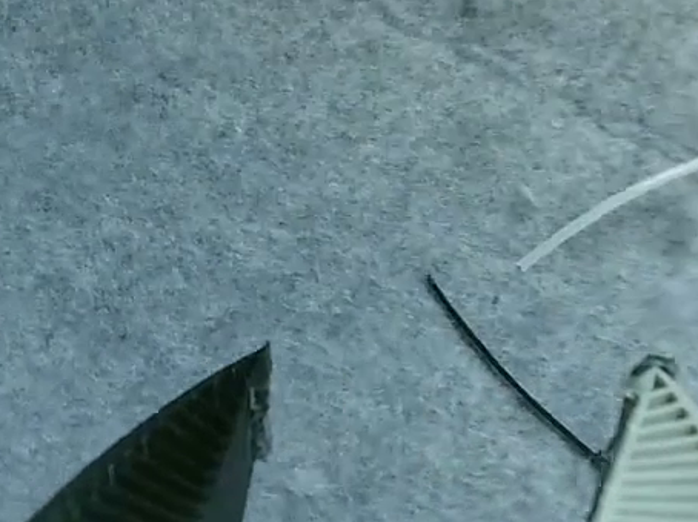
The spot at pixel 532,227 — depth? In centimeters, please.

The camera sees the spot at pixel 532,227 at a depth of 20.7 centimeters.

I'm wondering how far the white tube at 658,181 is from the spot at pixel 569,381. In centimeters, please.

The vector from the spot at pixel 569,381 to the white tube at 658,181 has a length of 6.3 centimeters.

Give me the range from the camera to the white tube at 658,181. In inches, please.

The white tube at 658,181 sits 7.9 inches from the camera.

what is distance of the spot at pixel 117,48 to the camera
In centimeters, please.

The z-distance from the camera to the spot at pixel 117,48 is 21.8 centimeters.

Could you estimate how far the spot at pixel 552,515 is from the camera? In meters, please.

The spot at pixel 552,515 has a depth from the camera of 0.215 meters.

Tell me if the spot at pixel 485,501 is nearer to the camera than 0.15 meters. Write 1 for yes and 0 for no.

0

